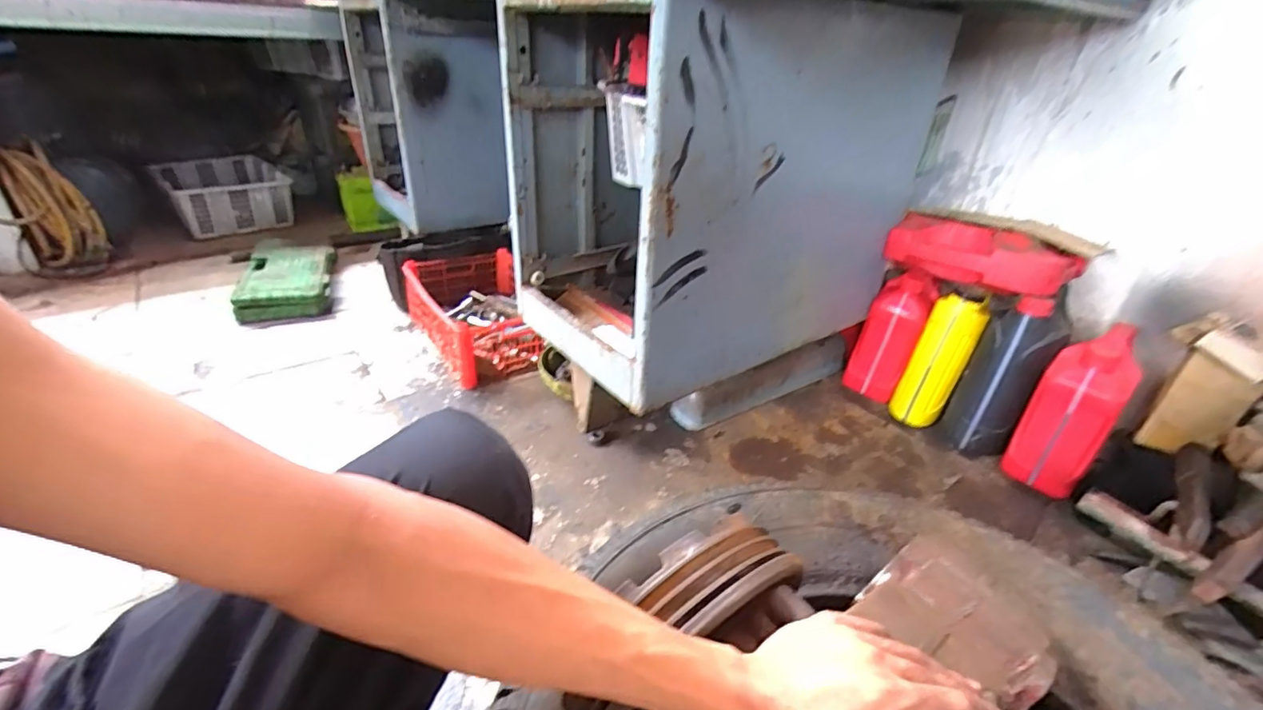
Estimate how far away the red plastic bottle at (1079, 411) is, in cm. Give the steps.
Endpoints: (1124, 323), (1032, 488)
Actual span ≈ 33.3 cm
Span in the image = √((1124 − 1032)² + (488 − 323)²) = 189 px
Focal length ≈ 540 px
Depth = focal length × actual span ÷ span in the image = 540 × 33.3 ÷ 189 = 95.1 cm
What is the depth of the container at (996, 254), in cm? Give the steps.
Endpoints: (887, 234), (1082, 273)
Actual span ≈ 35.4 cm
Span in the image = √((1082 − 887)² + (273 − 234)²) = 199 px
Depth = focal length × actual span ÷ span in the image = 540 × 35.4 ÷ 199 = 96.1 cm
